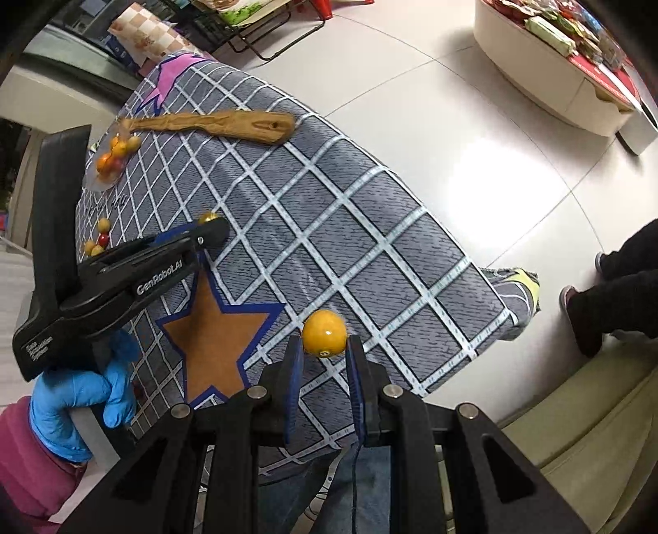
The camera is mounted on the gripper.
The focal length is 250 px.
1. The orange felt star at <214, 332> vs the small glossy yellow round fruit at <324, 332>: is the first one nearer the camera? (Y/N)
N
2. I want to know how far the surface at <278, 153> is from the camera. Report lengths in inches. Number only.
7.6
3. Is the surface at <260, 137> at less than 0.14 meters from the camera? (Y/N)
N
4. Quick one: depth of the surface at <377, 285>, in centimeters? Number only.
15.4
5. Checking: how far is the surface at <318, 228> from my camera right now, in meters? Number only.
0.171
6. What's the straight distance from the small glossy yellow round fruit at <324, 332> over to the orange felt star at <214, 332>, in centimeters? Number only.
12.9
